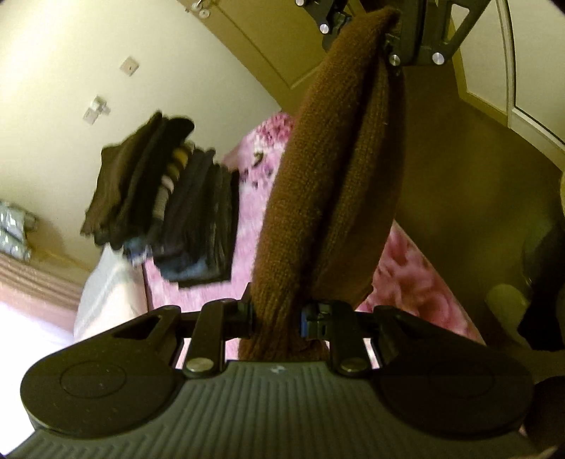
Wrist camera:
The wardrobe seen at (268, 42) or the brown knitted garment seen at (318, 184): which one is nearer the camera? The brown knitted garment.
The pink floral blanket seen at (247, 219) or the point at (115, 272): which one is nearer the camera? The pink floral blanket seen at (247, 219).
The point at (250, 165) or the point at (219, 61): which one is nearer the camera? The point at (250, 165).
